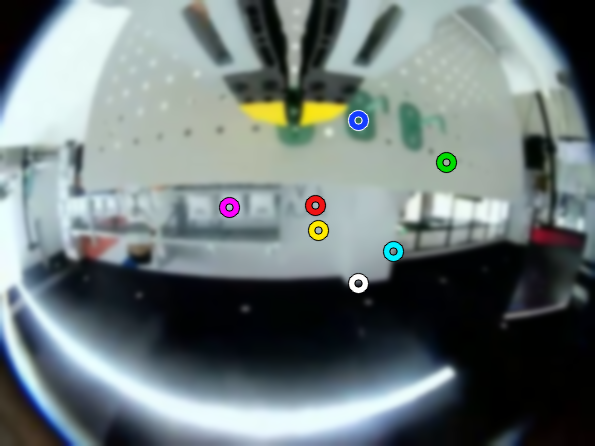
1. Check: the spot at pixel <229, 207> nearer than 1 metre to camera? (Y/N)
N
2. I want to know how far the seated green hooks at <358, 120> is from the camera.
around 0.13 metres
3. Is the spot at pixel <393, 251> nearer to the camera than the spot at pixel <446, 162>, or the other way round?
the spot at pixel <446, 162>
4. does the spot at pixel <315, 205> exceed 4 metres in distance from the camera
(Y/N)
N
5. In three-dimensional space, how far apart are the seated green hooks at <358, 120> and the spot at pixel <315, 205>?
around 2.51 metres
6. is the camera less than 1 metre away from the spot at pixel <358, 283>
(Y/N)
N
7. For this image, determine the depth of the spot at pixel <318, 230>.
around 2.71 metres
